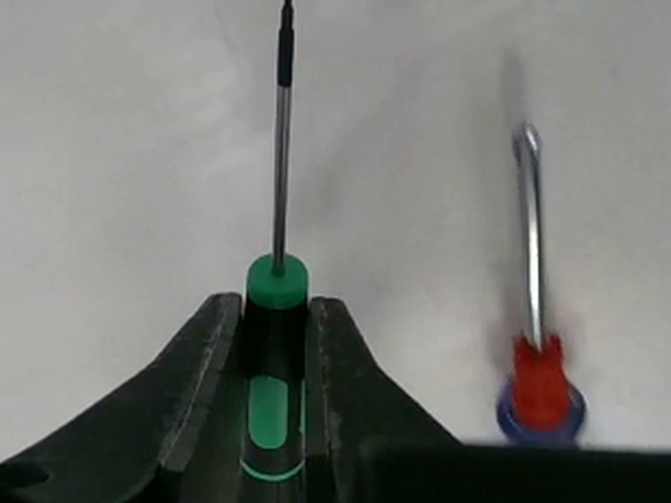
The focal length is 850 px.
Is the camera closer to the green-banded black handle at (275, 281) than to the red collar at (539, 379)? Return a boolean.
True

How much further from the lens than the spot at pixel (101, 451) is the spot at pixel (308, 107)? No need to be exact.
7 cm.

Taking depth into account, what's the distance between the green-banded black handle at (275, 281) and the red collar at (539, 379)? No need to be exact.
8 cm.

What's the distance between the spot at pixel (251, 325) and the spot at pixel (223, 25)? No need to be exact.
5 cm.

What's the z-distance of the spot at pixel (105, 471) from the camera? No need to be exact.
7 cm.

What's the as-the-crow-flies distance from the spot at pixel (101, 484) to the spot at pixel (101, 451)? No need to be exact.
1 cm.

Is the spot at pixel (101, 484) more than 10 cm from where the picture was taken? Return a boolean.
False

